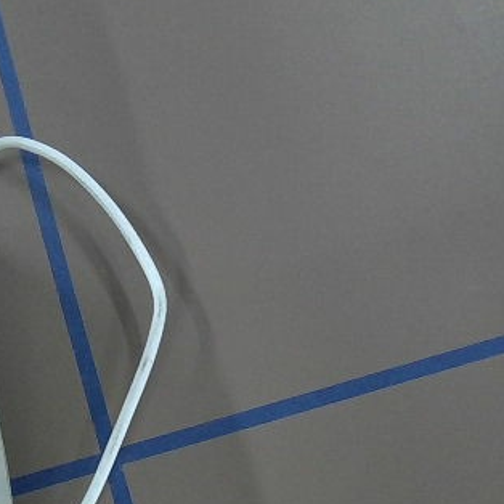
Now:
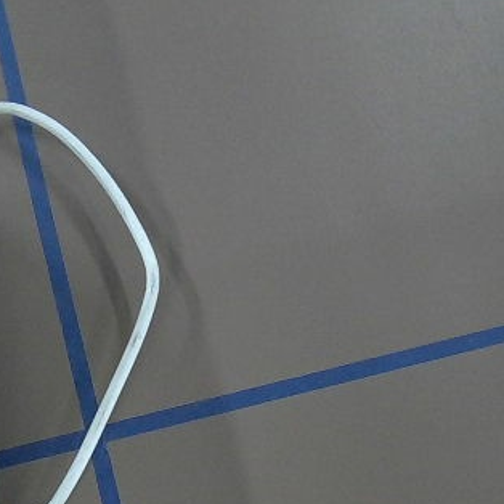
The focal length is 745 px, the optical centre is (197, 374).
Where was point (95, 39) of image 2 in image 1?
[96, 68]
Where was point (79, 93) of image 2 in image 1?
[83, 123]
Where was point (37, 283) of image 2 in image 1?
[49, 311]
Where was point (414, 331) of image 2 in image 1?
[426, 341]
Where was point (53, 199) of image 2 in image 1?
[61, 228]
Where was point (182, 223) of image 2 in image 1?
[188, 245]
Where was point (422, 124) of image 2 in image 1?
[425, 132]
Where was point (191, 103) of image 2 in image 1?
[193, 126]
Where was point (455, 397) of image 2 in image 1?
[469, 405]
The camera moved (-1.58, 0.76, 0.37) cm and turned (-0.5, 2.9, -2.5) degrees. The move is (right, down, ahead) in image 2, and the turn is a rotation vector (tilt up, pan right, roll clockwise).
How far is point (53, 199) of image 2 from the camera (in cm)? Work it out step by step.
In image 1: (61, 228)
Lens distortion: small
Corrected for the turn = (61, 228) rotated by (0.5, -2.9, 2.5) degrees = (28, 213)
Parallax in x = 28 - 53 = -25 px
Pixels from centre = 28 - 197 = -169 px
Depth = (focal length * move right - pixels from centre * move ahead) / parallax = (745 * (-1.58) - (-169) * 0.37) / (-25) = (-1177.1 - (-62.53)) / (-25) = -1114.57 / (-25) = 44.6 cm
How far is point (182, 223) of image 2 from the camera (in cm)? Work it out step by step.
In image 1: (188, 245)
Lens distortion: small
Corrected for the turn = (188, 245) rotated by (0.5, -2.9, 2.5) degrees = (156, 237)
Parallax in x = 156 - 182 = -26 px
Pixels from centre = 156 - 197 = -41 px
Depth = (focal length * move right - pixels from centre * move ahead) / parallax = (745 * (-1.58) - (-41) * 0.37) / (-26) = (-1177.1 - (-15.17)) / (-26) = -1161.93 / (-26) = 44.7 cm
